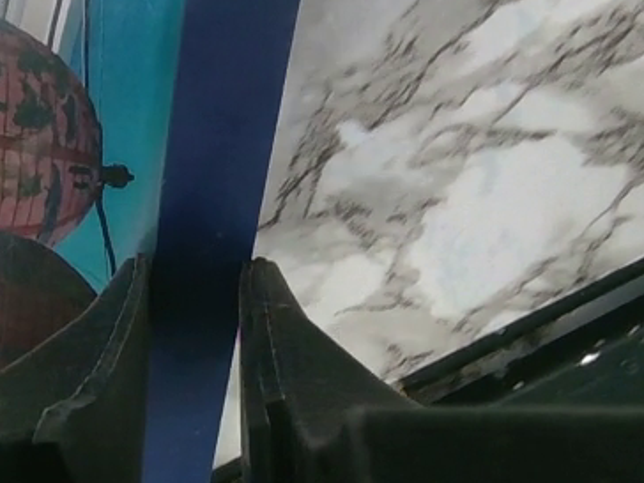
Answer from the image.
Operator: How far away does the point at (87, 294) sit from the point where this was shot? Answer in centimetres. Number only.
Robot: 15.2
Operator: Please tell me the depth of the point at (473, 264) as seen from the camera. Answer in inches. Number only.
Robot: 7.2
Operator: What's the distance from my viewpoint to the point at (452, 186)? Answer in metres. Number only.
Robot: 0.170
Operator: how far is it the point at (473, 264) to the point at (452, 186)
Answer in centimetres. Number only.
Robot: 2.4
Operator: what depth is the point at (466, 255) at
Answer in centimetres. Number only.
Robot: 18.1
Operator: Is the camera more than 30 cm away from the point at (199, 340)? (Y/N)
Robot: N.
